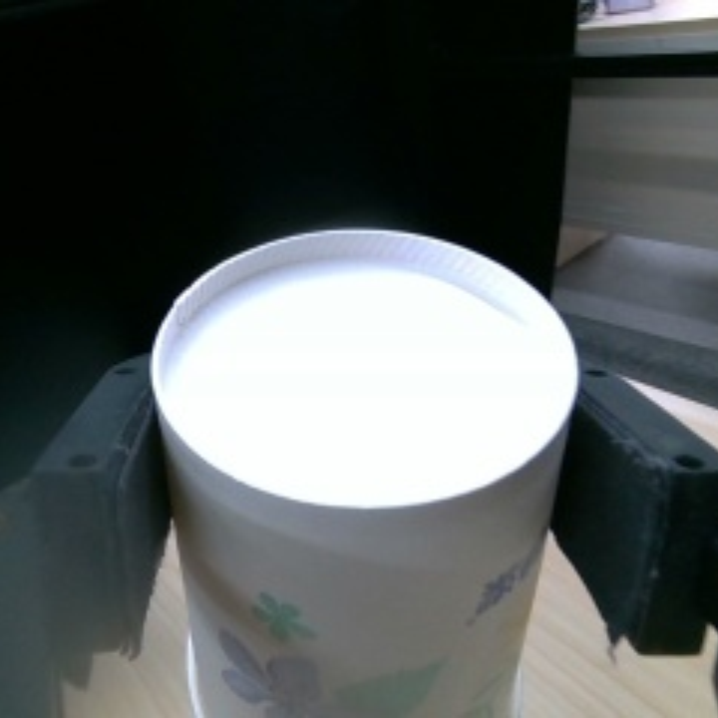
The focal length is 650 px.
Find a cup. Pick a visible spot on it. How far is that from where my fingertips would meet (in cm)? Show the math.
Where the fingertips would meet: at (346, 396), depth ≈ 11.2 cm
Cup: at (357, 495), depth ≈ 6.9 cm
Ahead = object depth − fingertip depth = 6.9 − 11.2 = -4.3 cm
Right of the fingertips ≈ -0.2 cm
Down from the fingertips ≈ 0.8 cm
Total distance = √(ahead² + right² + down²) = √((-4.3)² + (-0.2)² + 0.8²) = 4.4 cm
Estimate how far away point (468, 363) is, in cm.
8.4
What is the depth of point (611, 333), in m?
1.834
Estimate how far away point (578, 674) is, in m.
0.315
